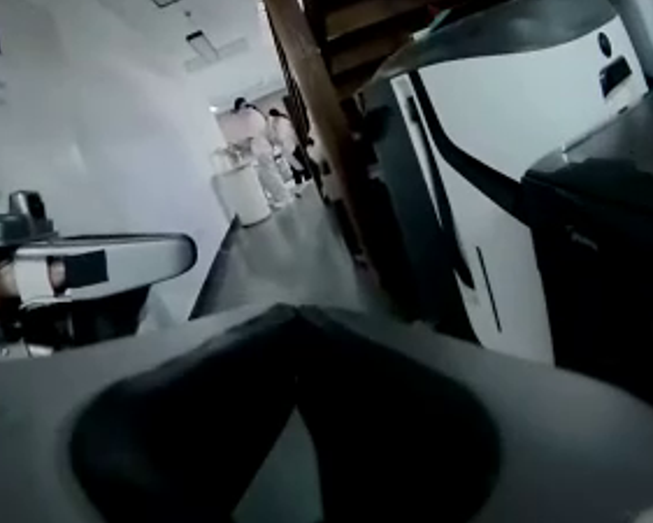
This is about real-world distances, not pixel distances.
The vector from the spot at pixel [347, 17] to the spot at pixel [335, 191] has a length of 0.96 m.
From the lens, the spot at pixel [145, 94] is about 2.58 m away.
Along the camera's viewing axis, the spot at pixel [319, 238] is 3.15 m out.
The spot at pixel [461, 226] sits 0.83 m from the camera.
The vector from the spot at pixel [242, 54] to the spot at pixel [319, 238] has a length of 2.81 m.
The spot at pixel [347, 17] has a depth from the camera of 1.42 m.
